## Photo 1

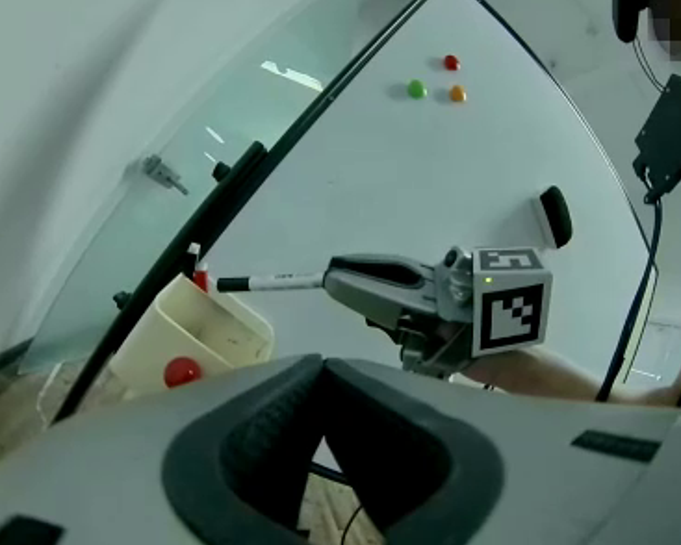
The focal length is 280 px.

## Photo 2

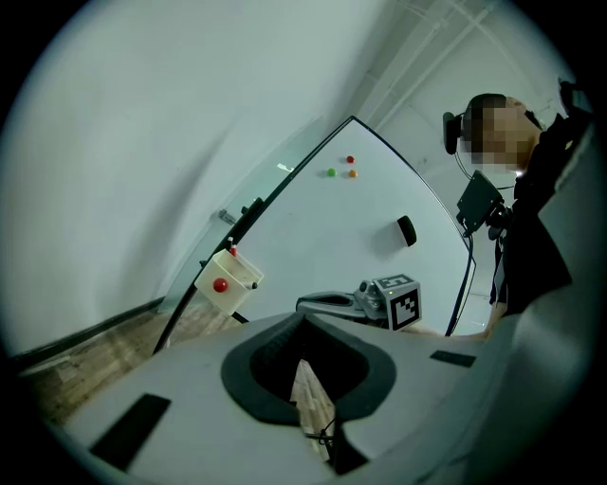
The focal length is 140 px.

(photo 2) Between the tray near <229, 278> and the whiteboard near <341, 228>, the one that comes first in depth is the tray.
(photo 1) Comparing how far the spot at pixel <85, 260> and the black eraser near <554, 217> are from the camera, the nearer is the black eraser near <554, 217>.
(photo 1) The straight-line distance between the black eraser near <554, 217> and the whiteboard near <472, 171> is 0.18 meters.
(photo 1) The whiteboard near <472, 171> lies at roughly 0.40 meters from the camera.
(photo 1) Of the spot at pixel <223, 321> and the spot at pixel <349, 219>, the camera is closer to the spot at pixel <223, 321>.
